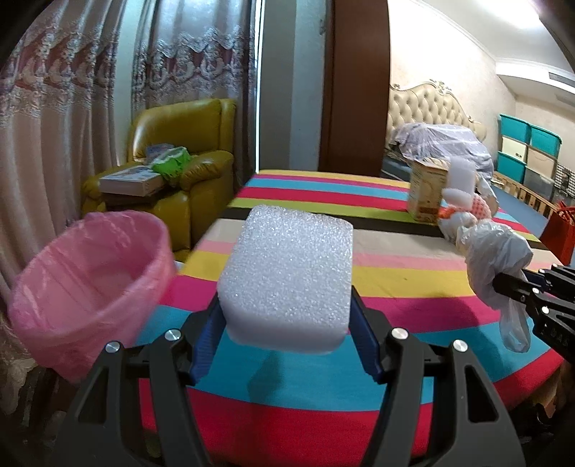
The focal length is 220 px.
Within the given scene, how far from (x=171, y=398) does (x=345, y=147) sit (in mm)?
886

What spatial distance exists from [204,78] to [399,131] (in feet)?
5.595

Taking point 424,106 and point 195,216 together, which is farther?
point 424,106

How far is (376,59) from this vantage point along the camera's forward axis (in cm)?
61.5

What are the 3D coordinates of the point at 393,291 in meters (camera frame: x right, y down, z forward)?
(0.105, 0.056, 0.199)

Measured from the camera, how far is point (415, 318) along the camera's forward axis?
0.553 ft

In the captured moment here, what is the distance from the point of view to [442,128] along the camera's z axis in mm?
1499

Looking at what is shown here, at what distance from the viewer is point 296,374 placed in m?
0.129

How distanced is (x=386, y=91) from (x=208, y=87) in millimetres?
1434

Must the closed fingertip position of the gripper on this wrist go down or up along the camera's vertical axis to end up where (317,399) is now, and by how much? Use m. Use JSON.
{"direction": "down", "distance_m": 0.070}

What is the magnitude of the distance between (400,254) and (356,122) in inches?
27.14

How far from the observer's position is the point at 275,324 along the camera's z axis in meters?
0.088

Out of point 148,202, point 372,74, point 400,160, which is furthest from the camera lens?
point 400,160

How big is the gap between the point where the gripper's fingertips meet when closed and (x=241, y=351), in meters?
0.061

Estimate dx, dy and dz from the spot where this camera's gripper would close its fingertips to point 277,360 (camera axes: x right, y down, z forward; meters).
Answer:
(-0.007, 0.053, 0.008)

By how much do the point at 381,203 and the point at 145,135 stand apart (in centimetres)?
164.0

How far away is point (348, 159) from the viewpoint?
32.40 inches

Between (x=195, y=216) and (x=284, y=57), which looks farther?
(x=284, y=57)

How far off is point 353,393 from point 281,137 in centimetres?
164.4

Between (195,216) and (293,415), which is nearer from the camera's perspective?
(293,415)

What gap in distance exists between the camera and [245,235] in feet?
0.379

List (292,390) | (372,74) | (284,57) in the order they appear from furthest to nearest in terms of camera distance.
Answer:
(284,57) → (372,74) → (292,390)

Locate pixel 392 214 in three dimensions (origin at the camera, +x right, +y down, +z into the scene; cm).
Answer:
(18.4, -3.8, 35.8)

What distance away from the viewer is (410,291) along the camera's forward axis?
0.198m

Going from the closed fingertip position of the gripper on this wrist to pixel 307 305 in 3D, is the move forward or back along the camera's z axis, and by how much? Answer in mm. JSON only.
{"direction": "back", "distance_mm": 37}

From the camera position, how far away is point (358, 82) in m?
0.665

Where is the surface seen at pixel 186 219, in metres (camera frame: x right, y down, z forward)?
(-0.458, -0.075, 0.926)
